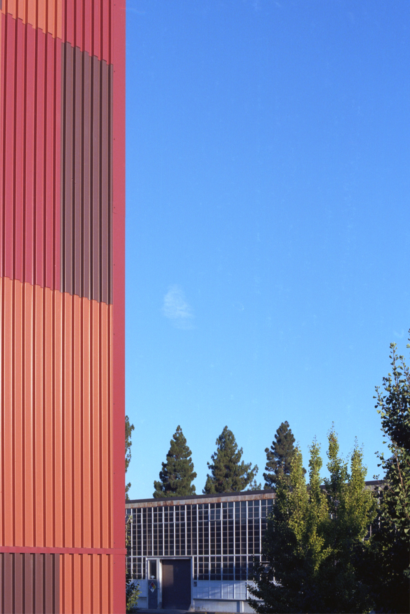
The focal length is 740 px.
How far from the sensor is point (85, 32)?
16141mm

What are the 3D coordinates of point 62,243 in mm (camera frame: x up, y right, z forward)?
(1268, -2829, 14727)

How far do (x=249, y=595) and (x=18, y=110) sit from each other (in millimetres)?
40037

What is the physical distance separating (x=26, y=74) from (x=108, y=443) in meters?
7.52

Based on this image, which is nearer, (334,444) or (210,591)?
(334,444)

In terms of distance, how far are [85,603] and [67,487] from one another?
84.3 inches

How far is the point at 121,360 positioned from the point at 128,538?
37.6m

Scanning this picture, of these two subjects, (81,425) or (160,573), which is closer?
(81,425)

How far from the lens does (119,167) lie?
16.2m

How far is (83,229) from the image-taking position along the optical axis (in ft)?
49.8

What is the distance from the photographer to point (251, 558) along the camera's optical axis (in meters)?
47.7

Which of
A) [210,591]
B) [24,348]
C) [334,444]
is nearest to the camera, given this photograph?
[24,348]

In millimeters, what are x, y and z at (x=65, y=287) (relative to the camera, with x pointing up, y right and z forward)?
(381, -2733, 14578)

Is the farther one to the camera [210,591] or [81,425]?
[210,591]

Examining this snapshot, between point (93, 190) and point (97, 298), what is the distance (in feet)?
7.57

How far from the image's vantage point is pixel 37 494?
13328 mm

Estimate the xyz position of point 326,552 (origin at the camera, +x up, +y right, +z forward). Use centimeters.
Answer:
(-907, 451, 2748)

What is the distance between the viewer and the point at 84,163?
15453mm

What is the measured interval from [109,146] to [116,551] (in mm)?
8388

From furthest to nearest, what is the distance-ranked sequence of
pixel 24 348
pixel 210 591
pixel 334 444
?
pixel 210 591
pixel 334 444
pixel 24 348

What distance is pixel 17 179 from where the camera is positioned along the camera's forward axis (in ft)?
46.8

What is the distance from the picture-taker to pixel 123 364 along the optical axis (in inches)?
606

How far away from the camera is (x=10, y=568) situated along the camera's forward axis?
1277 cm
